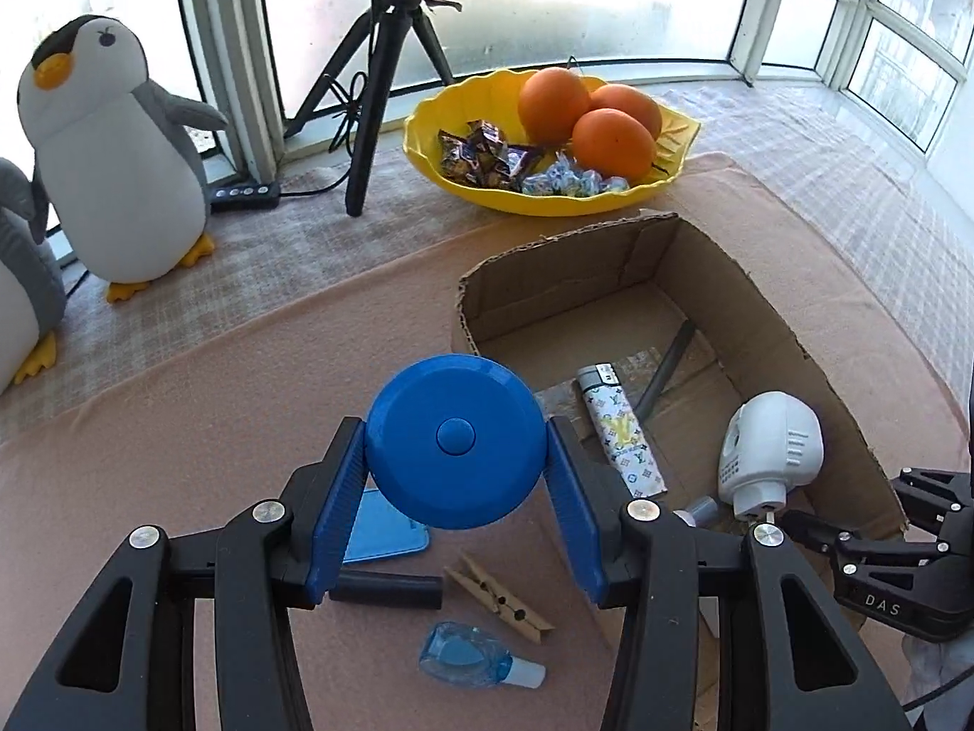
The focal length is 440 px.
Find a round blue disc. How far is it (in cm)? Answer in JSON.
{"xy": [454, 433], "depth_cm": 10.5}
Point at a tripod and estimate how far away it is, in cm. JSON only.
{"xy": [395, 8], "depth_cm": 26.3}
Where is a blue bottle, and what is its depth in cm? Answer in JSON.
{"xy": [462, 655], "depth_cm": 15.1}
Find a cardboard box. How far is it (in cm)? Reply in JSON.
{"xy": [605, 292], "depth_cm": 27.8}
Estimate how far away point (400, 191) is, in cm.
35.5
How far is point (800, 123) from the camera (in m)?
0.573
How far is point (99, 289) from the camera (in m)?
0.284
